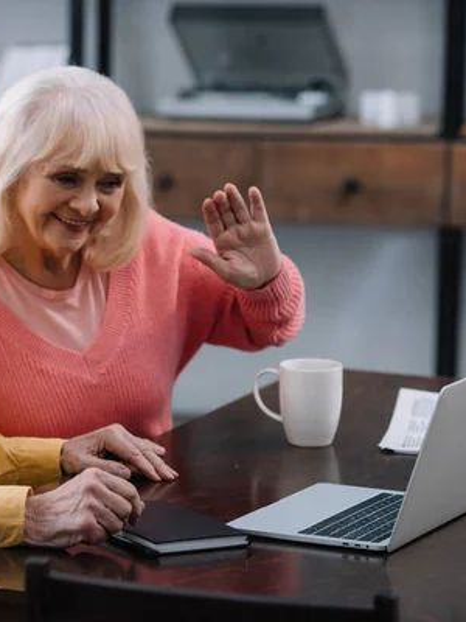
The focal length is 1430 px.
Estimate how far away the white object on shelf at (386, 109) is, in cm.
394.1
